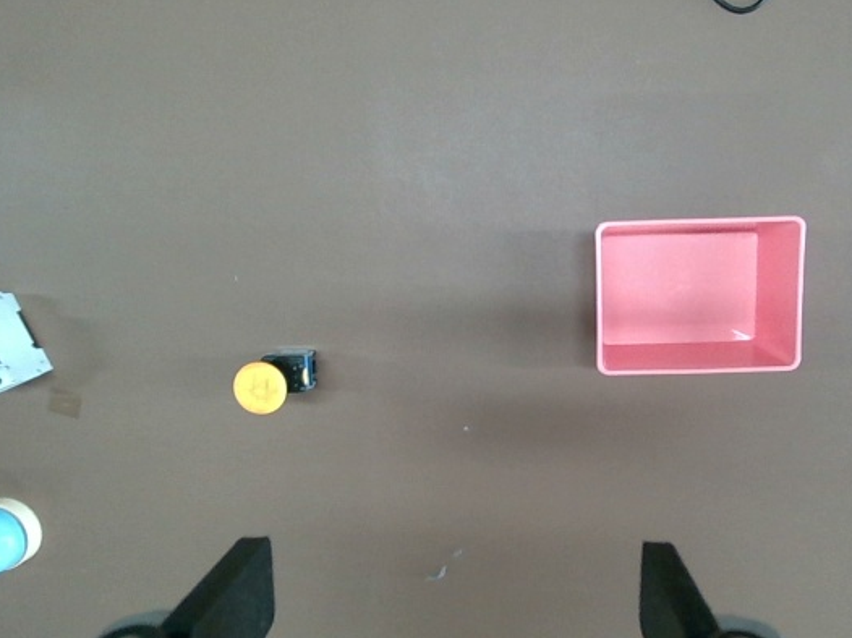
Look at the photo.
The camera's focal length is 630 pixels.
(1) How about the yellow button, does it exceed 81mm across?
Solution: no
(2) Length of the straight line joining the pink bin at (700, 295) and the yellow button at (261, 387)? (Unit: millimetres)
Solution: 347mm
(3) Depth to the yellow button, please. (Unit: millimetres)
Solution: 454mm
